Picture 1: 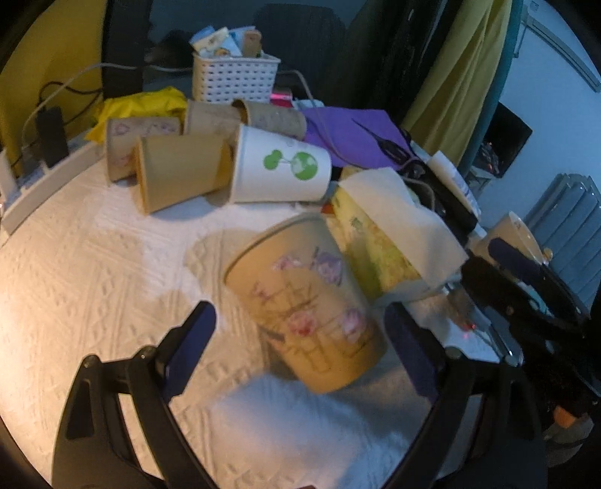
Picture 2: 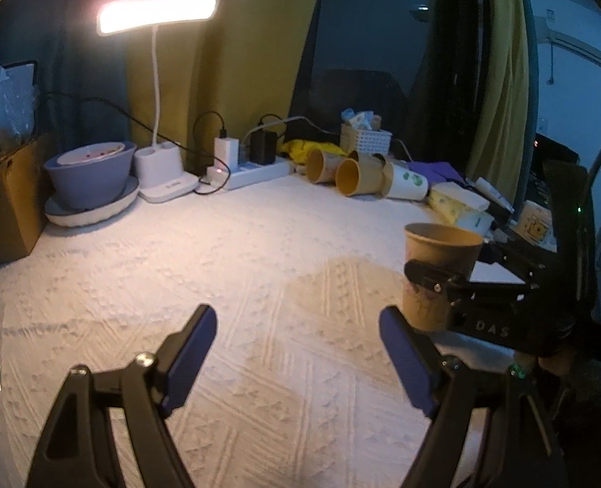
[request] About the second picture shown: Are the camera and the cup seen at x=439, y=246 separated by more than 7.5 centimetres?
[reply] yes
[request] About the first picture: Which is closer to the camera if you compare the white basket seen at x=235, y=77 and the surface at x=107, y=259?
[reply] the surface at x=107, y=259
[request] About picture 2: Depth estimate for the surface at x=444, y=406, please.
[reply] 5.3 centimetres
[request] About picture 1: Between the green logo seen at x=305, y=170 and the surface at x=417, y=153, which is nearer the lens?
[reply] the green logo seen at x=305, y=170
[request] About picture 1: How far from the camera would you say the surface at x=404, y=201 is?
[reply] 16.8 centimetres
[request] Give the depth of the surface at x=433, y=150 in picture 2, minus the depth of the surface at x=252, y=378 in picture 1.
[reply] 90.8 centimetres
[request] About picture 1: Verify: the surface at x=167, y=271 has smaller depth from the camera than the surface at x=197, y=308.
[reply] no
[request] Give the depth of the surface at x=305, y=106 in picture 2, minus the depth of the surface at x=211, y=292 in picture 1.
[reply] 41.7 centimetres
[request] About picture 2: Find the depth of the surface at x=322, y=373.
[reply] 16.8 centimetres
